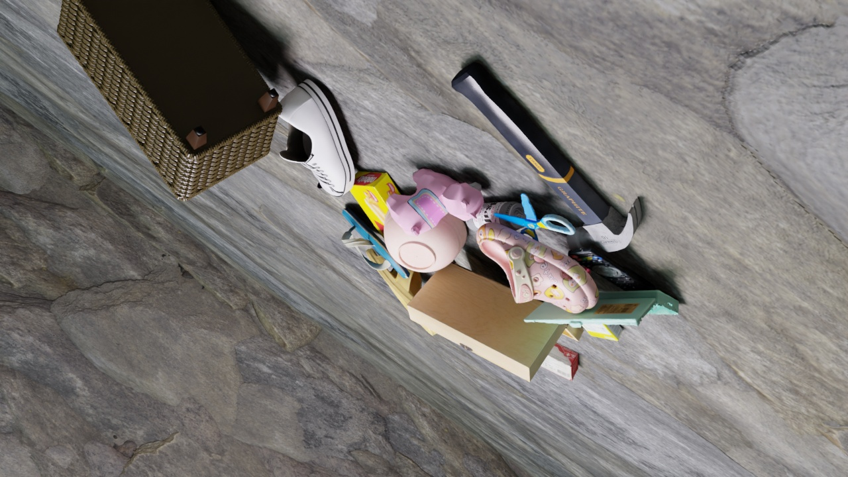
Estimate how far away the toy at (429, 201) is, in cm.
94.4
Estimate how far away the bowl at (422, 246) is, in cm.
106.9
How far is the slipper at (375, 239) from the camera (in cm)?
124.6
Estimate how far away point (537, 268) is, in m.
0.820
